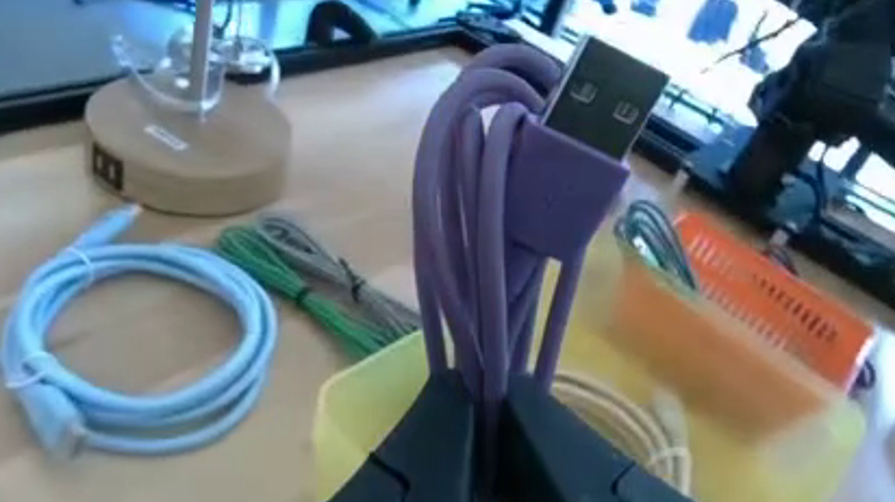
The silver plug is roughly 1.3 cm across.
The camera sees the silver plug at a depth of 10.0 cm.
